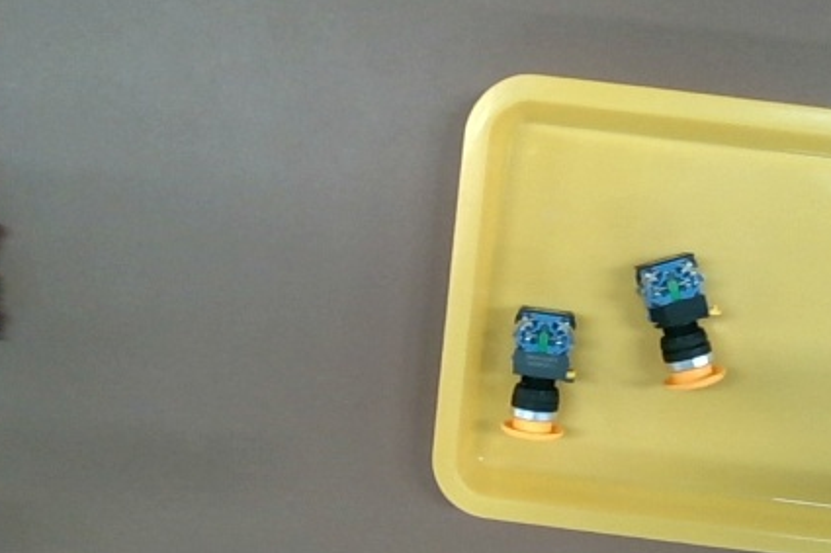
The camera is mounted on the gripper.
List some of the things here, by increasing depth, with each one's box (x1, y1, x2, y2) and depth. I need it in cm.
small toy figure: [635, 252, 725, 391]; 43.7 cm
small toy figure: [501, 307, 577, 440]; 44.6 cm

